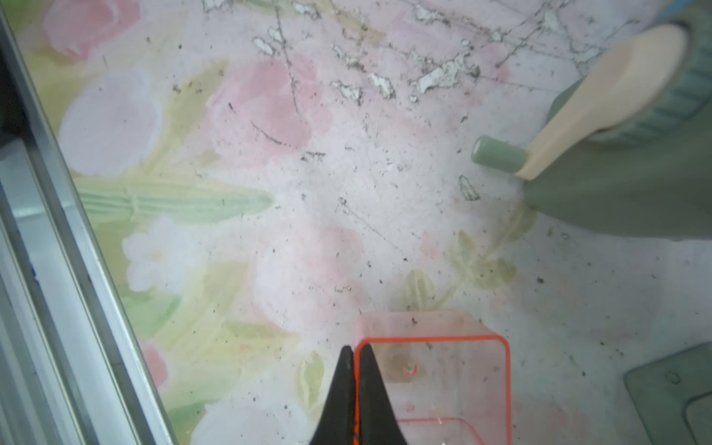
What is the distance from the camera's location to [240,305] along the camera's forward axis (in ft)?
0.459

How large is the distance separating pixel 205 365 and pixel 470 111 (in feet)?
0.648

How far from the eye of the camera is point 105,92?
153 millimetres

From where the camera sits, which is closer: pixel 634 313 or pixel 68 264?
pixel 634 313

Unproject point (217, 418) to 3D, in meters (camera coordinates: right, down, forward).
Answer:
(-0.075, 0.104, 0.138)

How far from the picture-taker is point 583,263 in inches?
5.06

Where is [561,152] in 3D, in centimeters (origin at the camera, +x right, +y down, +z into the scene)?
(7.8, -2.3, 9.3)

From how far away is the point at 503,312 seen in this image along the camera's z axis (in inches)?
5.12

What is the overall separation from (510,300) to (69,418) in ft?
0.830

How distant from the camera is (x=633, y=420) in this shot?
123mm

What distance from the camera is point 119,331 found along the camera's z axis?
0.474 feet

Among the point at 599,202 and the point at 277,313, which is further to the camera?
the point at 277,313

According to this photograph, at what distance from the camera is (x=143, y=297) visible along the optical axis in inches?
5.68

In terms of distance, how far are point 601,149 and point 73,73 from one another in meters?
0.274

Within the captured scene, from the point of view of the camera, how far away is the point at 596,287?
0.418 feet

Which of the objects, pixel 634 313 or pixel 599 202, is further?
pixel 634 313

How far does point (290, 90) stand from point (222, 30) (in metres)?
0.056
